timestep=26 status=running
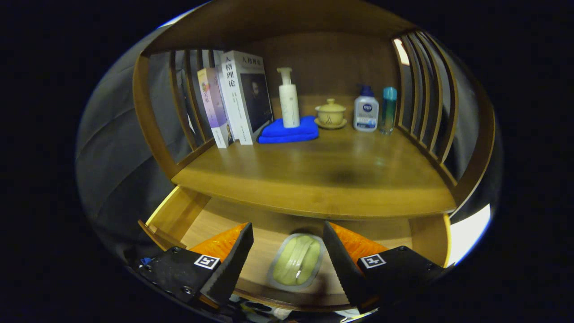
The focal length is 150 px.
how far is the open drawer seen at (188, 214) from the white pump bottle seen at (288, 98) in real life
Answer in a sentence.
The distance of the white pump bottle seen at (288, 98) from the open drawer seen at (188, 214) is about 41 cm.
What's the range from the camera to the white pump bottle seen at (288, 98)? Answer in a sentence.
Along the camera's viewing axis, the white pump bottle seen at (288, 98) is 32 cm out.
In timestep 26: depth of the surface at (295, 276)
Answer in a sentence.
The range from the camera to the surface at (295, 276) is 16 cm.
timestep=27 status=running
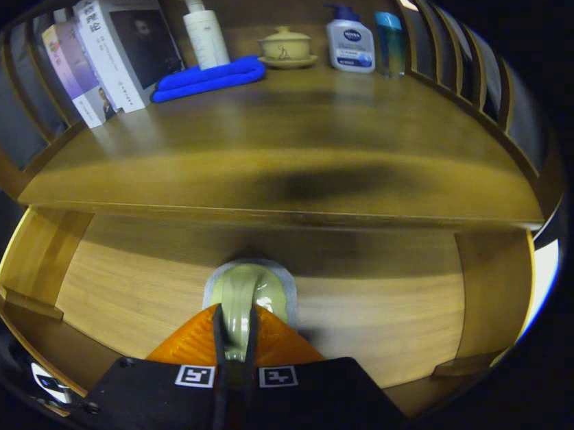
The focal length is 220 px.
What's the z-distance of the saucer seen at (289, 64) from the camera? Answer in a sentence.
The distance between the lens and the saucer seen at (289, 64) is 23 cm.
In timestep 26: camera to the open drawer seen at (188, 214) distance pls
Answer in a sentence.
By my estimate, the open drawer seen at (188, 214) is 28 cm from the camera.
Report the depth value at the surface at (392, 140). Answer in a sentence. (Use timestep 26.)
The camera sees the surface at (392, 140) at a depth of 28 cm.
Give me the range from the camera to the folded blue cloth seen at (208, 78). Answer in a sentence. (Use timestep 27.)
The folded blue cloth seen at (208, 78) appears at a camera distance of 20 cm.
